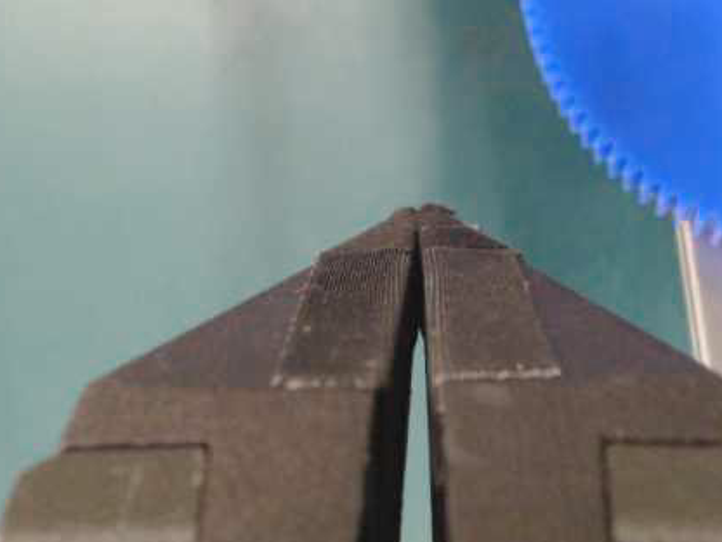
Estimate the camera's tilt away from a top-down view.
16°.
